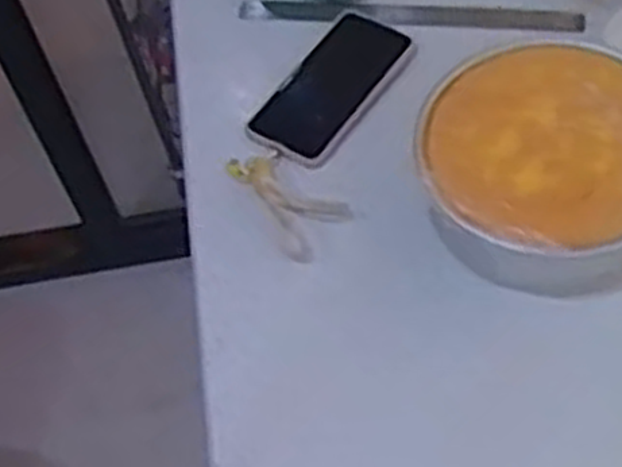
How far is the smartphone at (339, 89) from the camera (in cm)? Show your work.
Opposite edges: (388, 26), (277, 152)
Real size across the line of sight ≈ 15.3 cm
Size in the image = √((388 − 277)² + (152 − 26)²) = 168 px
Focal length ≈ 1010 px
Depth = focal length × real size / size in the image = 1010 × 15.3 / 168 = 92.0 cm
